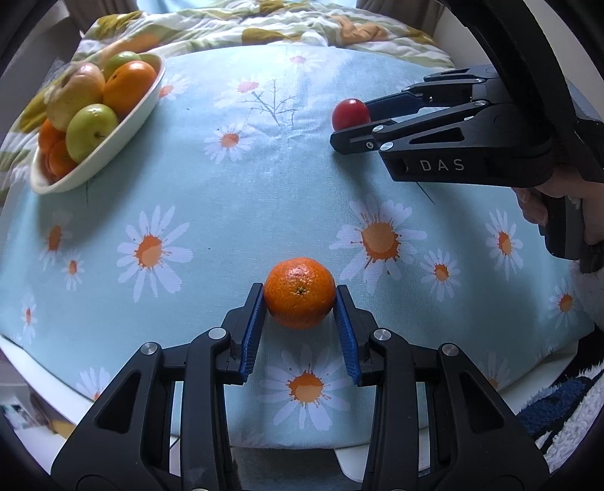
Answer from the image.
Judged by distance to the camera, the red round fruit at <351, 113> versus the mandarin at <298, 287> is farther.
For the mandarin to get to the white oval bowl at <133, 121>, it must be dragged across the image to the left.
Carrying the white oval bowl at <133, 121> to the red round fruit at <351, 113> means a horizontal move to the right in the frame.
